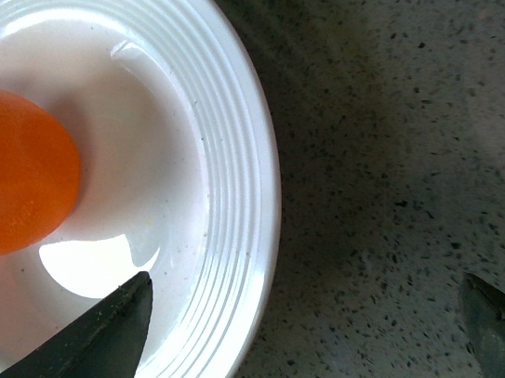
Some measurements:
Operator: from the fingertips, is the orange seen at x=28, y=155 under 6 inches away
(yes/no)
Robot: yes
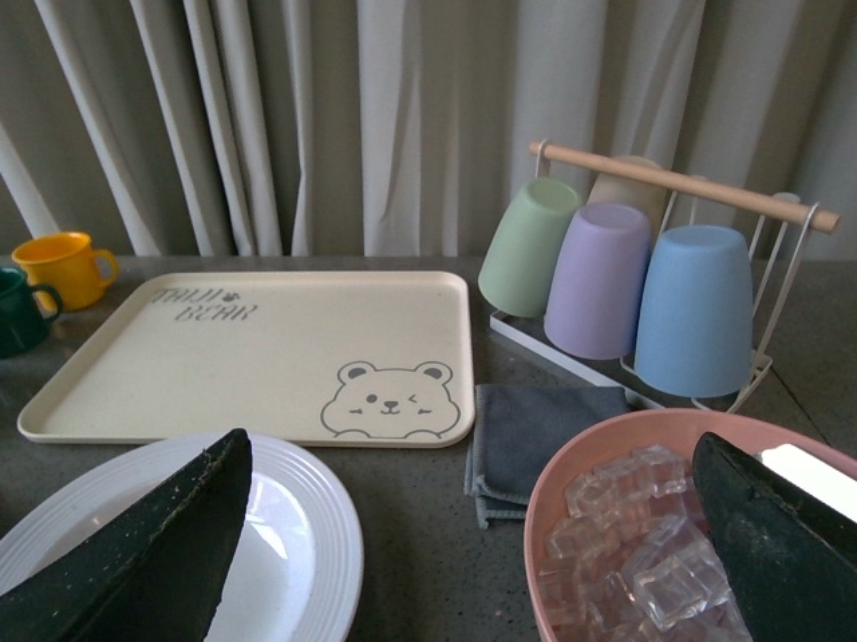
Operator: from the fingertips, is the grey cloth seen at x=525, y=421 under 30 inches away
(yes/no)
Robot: yes
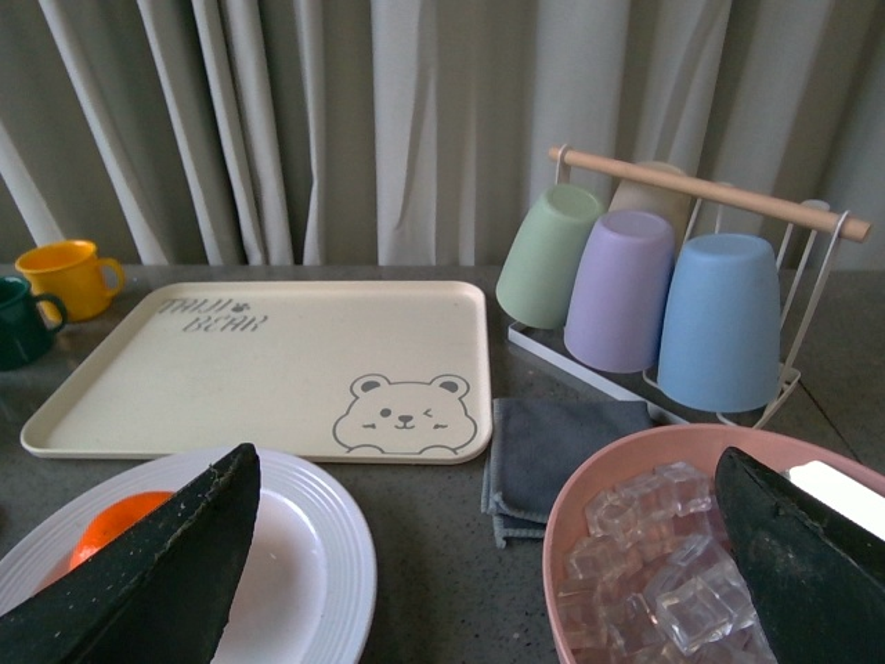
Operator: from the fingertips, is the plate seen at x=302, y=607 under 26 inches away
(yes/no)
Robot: yes
